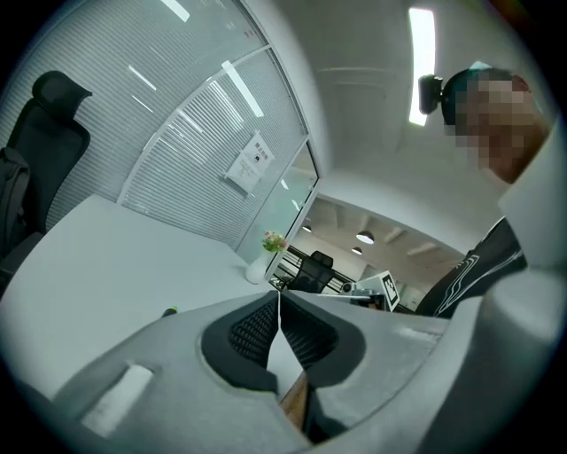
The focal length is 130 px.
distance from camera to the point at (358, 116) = 76.2 inches
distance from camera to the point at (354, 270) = 226.1 inches
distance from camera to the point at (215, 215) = 41.2 inches
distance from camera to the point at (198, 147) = 29.0 inches
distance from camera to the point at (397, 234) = 187.2 inches
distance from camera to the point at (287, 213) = 78.2 inches
